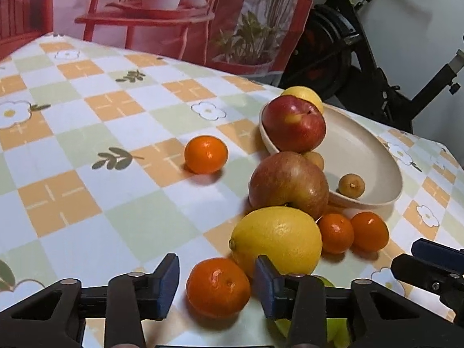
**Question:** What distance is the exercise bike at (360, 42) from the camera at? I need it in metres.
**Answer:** 1.121 metres

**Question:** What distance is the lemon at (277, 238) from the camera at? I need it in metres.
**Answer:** 0.193 metres

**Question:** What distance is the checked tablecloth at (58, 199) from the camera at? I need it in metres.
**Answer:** 0.226 metres

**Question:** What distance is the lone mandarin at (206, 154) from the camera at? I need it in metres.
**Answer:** 0.269 metres

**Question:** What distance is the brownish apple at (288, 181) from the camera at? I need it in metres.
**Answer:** 0.233 metres

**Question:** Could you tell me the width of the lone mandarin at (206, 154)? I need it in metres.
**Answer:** 0.041 metres

